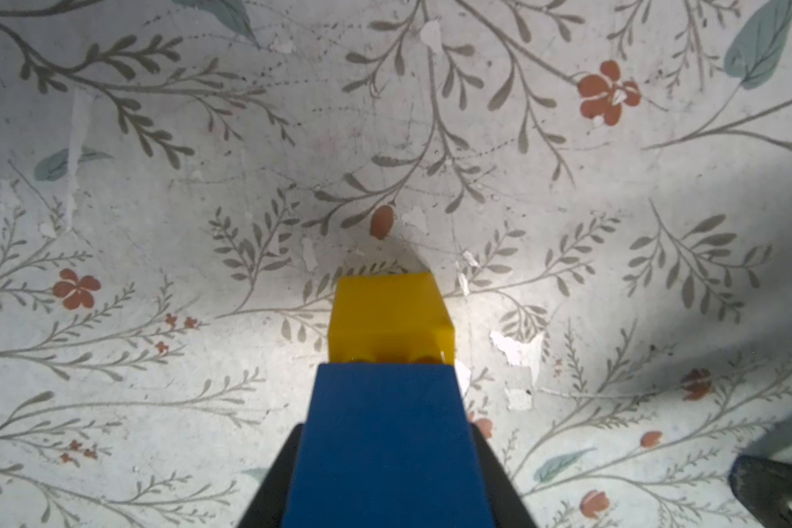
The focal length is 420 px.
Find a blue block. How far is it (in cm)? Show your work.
Location: (388, 514)
Edges: (294, 471), (480, 471)
Apparent size = 480 - 294 = 186 px
Physical size ≈ 3.1 cm
Distance from the camera = focal length * physical size / apparent size = 420 * 3.1 / 186 = 7.0 cm
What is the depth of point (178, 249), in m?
0.135
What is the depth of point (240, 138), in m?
0.129
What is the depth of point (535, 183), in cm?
13.5
